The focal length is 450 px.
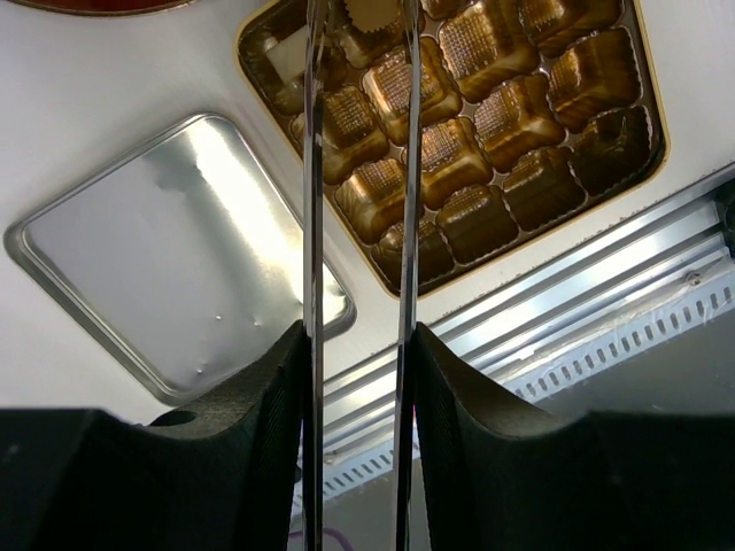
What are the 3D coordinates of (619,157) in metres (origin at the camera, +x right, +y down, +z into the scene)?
(0.152, -0.073, 0.270)

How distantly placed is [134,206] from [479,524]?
0.996ft

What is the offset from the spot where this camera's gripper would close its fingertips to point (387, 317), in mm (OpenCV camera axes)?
(18, 13, 208)

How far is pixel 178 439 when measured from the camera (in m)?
0.04

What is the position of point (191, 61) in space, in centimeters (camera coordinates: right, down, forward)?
(-10.4, -12.7, 26.1)

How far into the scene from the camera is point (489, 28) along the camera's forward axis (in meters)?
0.24

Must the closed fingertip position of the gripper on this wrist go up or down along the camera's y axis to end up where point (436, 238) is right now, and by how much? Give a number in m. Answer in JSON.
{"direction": "up", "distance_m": 0.043}

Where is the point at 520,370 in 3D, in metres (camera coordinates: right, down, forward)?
(0.133, 0.080, 0.392)

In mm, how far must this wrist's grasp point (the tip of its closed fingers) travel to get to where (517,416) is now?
80

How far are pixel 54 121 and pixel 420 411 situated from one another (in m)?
0.29

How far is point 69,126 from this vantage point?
274 millimetres

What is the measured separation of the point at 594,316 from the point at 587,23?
22.5 centimetres

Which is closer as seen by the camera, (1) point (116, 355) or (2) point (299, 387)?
(2) point (299, 387)

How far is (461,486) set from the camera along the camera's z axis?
0.230 feet

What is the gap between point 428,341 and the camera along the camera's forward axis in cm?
12.4

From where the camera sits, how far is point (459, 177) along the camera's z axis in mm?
263

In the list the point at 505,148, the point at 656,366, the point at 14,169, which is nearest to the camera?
the point at 505,148

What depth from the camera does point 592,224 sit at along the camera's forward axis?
330 millimetres

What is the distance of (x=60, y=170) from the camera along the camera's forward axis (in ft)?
0.94

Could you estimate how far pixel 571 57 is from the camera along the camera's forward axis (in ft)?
0.85

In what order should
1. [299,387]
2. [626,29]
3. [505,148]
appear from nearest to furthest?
1. [299,387]
2. [626,29]
3. [505,148]

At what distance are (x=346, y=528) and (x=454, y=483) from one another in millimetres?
477

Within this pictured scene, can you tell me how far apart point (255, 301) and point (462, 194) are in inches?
6.83

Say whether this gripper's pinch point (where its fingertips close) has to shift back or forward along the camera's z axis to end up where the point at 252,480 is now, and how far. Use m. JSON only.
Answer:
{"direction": "back", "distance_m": 0.082}

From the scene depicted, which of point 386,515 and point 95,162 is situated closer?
point 95,162

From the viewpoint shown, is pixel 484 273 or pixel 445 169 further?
pixel 484 273

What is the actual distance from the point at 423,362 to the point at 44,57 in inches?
11.25
